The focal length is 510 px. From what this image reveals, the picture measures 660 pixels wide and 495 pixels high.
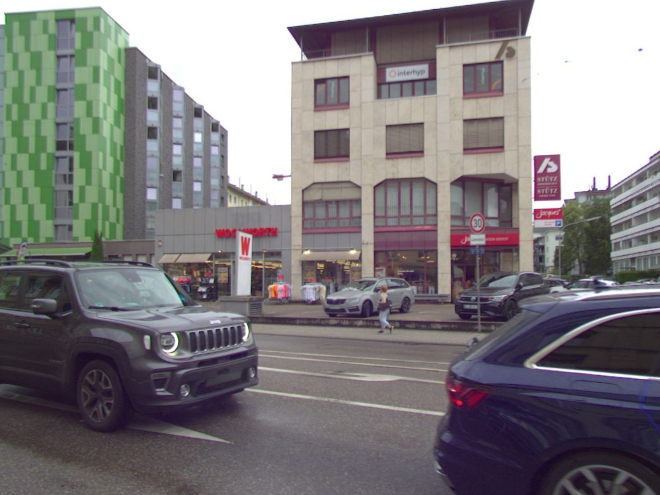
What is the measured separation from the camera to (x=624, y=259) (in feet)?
248

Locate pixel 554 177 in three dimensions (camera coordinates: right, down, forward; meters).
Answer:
(11.92, -3.58, 27.13)

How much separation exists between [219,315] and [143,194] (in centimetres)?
4285

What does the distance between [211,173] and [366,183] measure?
36.7 m

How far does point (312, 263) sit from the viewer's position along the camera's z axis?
29042mm

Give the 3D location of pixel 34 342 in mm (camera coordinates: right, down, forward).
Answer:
(-3094, 974, 5370)

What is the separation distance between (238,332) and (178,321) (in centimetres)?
67

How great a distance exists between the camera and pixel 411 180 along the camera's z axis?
28.8 m

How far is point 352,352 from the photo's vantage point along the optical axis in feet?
38.7

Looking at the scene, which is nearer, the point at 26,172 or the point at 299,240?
the point at 299,240

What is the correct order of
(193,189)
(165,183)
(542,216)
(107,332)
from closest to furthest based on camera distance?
(107,332) → (542,216) → (165,183) → (193,189)

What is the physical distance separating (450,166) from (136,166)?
2838 centimetres

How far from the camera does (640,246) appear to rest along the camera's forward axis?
2805 inches

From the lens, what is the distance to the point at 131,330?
16.1 feet

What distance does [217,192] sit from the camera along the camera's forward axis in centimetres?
6169

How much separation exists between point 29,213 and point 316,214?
82.1ft

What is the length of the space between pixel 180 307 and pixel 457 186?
2508cm

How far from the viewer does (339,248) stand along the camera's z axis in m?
29.5

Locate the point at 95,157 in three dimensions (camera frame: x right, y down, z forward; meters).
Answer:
(-18.31, -6.80, 40.41)

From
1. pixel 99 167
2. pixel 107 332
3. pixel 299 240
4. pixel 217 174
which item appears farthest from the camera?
pixel 217 174

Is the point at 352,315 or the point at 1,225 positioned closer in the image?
the point at 352,315

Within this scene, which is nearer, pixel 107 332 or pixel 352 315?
pixel 107 332

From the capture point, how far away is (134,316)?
554 centimetres
